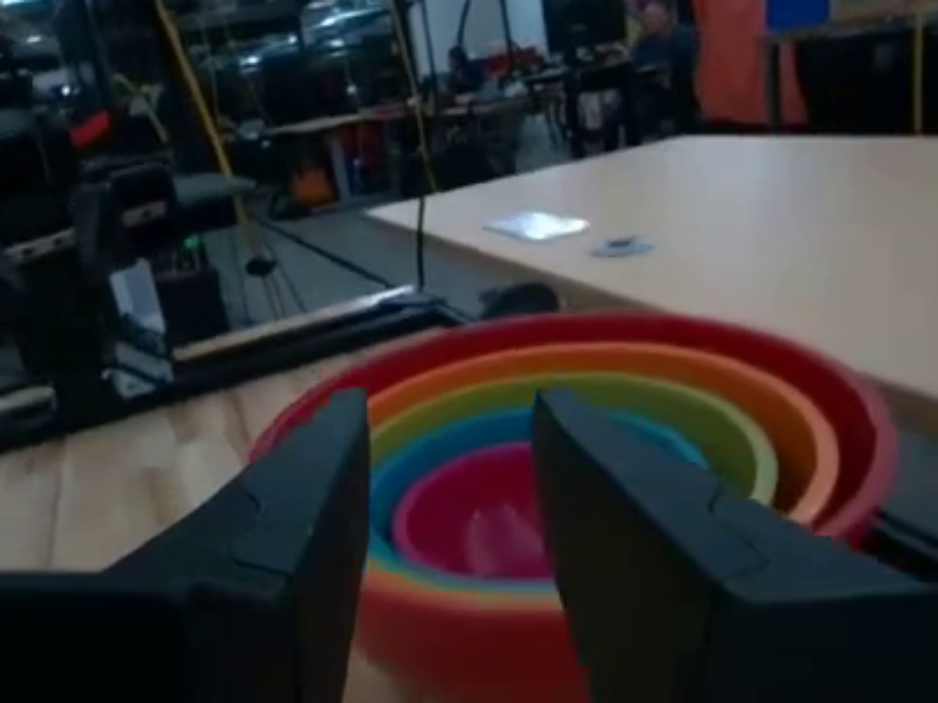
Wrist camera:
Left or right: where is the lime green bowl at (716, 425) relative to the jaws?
right
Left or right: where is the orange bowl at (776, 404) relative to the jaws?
right
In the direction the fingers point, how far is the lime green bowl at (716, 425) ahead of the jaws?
approx. 201 mm
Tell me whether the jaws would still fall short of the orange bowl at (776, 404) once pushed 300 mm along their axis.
no
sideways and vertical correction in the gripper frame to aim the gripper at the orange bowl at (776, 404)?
right by 163 mm; down by 103 mm
